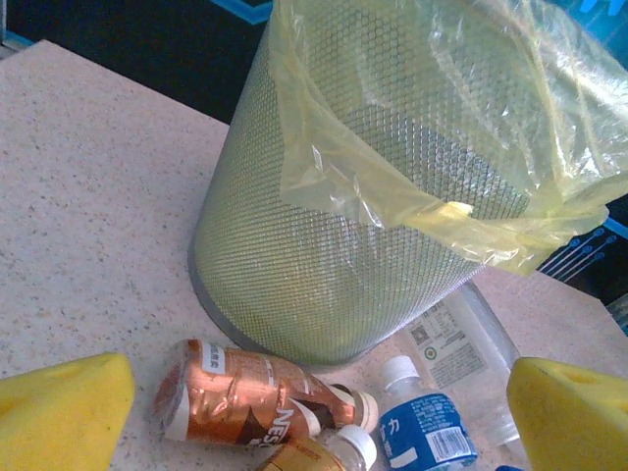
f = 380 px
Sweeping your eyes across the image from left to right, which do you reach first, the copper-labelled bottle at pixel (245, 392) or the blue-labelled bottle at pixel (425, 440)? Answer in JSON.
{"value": "the copper-labelled bottle"}
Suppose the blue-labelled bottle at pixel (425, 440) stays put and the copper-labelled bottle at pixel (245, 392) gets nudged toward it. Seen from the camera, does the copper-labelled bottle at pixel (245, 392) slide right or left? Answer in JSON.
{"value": "right"}
